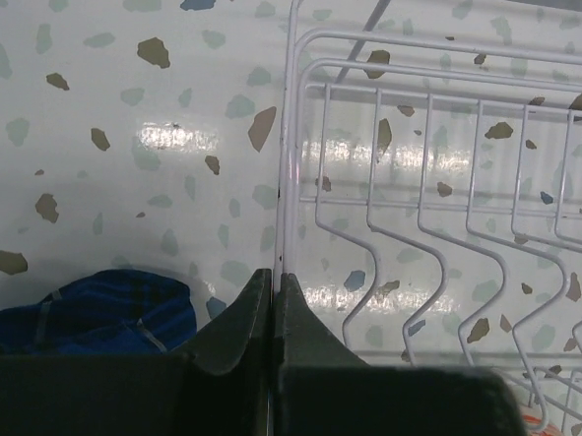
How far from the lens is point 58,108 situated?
217mm

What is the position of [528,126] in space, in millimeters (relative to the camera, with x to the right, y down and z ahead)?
(155, -60, 245)

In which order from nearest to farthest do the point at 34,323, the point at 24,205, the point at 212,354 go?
the point at 212,354, the point at 34,323, the point at 24,205

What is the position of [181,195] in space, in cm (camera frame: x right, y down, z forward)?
(-6.5, -1.3, 23.0)

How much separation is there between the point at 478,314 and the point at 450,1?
202mm

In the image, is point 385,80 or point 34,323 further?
point 385,80

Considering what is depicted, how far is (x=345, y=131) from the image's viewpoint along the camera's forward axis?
0.234m

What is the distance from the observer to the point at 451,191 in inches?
9.65

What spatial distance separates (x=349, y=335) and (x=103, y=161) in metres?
0.185

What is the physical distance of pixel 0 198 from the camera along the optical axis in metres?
0.220

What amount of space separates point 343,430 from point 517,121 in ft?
0.883

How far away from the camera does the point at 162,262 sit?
9.18 inches

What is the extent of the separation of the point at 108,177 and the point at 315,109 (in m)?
0.128

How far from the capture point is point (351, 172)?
9.35 inches

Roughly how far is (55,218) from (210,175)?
0.093 metres

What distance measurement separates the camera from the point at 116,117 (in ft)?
0.724

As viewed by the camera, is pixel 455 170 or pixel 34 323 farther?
pixel 455 170

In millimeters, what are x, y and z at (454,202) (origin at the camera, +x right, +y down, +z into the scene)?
(106, -10, 247)

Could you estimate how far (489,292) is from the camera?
0.842 feet

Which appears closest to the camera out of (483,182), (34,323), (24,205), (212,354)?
(212,354)

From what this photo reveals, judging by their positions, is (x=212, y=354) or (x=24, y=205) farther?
(x=24, y=205)

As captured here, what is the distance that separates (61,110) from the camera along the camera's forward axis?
21.8cm

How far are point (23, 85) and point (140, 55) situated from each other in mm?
66
